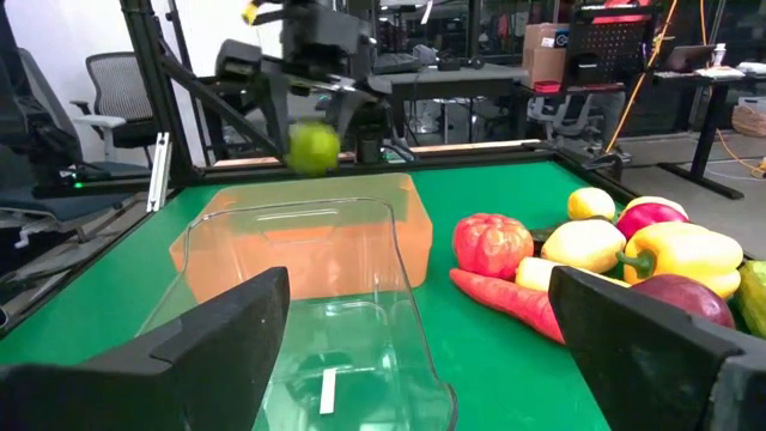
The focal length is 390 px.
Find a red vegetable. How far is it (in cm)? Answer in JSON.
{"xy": [515, 299], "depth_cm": 33.8}
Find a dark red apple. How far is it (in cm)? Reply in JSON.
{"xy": [668, 287], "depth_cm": 28.6}
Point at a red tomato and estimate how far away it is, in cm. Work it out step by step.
Position in the image: (493, 243)
Opposite edges: (454, 239), (533, 252)
Span in pixels = √((533 − 454)² + (252 − 239)²) = 80 px
Actual span ≈ 7.9 cm
Depth = focal length × actual span ÷ span in pixels = 390 × 7.9 ÷ 80 = 38.5 cm
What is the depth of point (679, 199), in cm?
278.3
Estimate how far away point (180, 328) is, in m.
0.069
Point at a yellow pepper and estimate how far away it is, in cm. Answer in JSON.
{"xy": [674, 247], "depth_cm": 32.6}
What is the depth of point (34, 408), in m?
0.038
